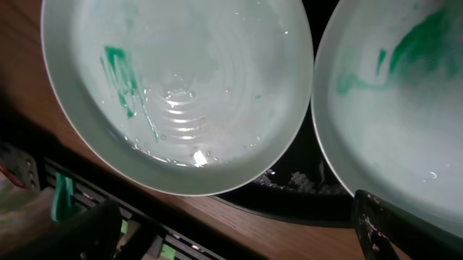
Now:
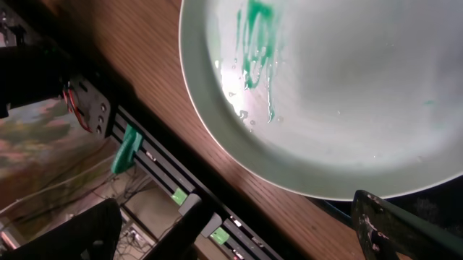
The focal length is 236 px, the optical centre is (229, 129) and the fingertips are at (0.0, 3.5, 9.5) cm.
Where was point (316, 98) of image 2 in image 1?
[182, 113]
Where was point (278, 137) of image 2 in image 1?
[169, 152]
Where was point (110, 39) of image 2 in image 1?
[21, 98]
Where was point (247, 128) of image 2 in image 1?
[144, 152]
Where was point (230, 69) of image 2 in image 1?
[112, 105]
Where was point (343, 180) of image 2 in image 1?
[227, 174]
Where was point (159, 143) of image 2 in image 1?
[91, 183]
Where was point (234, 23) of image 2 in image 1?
[100, 67]
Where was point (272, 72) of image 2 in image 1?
[143, 100]
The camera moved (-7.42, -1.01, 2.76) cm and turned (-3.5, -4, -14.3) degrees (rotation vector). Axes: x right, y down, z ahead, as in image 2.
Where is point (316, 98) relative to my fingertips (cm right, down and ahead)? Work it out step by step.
Match in image 1: (182, 113)
Lens distortion: small
Corrected for the turn = (182, 113) rotated by (3.5, 4, 14.3) degrees = (206, 90)
Shift in x = 206 − 316 = -110 px
Pixels from centre = 206 − 229 = -23 px
Depth = (focal length × move right − pixels from centre × move ahead) / shift = (236 × (-7.42) − (-23) × 2.76) / (-110) = (-1751.12 − (-63.48)) / (-110) = -1687.64 / (-110) = 15.3 cm
Right of the camera = (x − centre x) × depth / focal length = (316 − 229) × 15.3 / 236 = 5.6 cm
Down from the camera = (y − centre y) × depth / focal length = (98 − 129) × 15.3 / 236 = -2.0 cm
From the fingertips = (right, down, depth) − fingertips = (5.6, -2.0, 15.3) − (0.0, 3.5, 9.5) = (5.6, -5.5, 5.8) cm
Would the fingertips close on that exact spot? no
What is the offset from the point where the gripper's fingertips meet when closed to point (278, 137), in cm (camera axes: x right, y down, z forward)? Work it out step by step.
Match in image 1: (169, 152)
Lens distortion: small
Corrected for the turn = (169, 152) rotated by (3.5, 4, 14.3) degrees = (184, 124)
Shift in x = 184 − 278 = -94 px
Pixels from centre = 184 − 229 = -45 px
Depth = (focal length × move right − pixels from centre × move ahead) / shift = (236 × (-7.42) − (-45) × 2.76) / (-94) = (-1751.12 − (-124.2)) / (-94) = -1626.92 / (-94) = 17.3 cm
Right of the camera = (x − centre x) × depth / focal length = (278 − 229) × 17.3 / 236 = 3.6 cm
Down from the camera = (y − centre y) × depth / focal length = (137 − 129) × 17.3 / 236 = 0.6 cm
From the fingertips = (right, down, depth) − fingertips = (3.6, 0.6, 17.3) − (0.0, 3.5, 9.5) = (3.6, -2.9, 7.8) cm
Would the fingertips close on that exact spot? no
